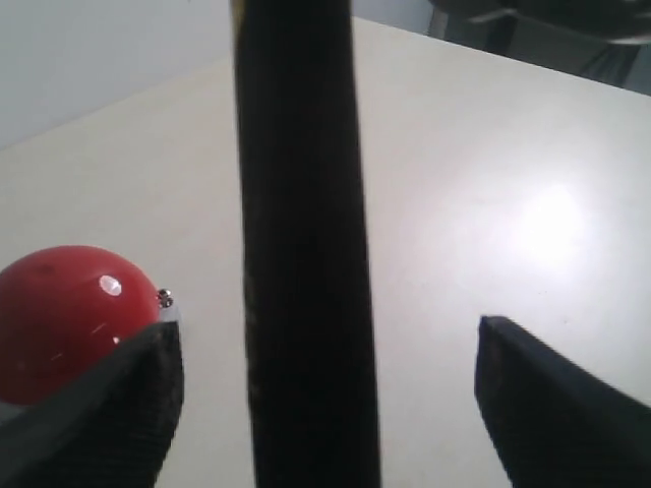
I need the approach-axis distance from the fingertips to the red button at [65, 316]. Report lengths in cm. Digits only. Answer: 9.5
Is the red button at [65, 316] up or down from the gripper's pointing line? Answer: down
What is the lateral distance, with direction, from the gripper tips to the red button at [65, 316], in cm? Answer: left 11.6
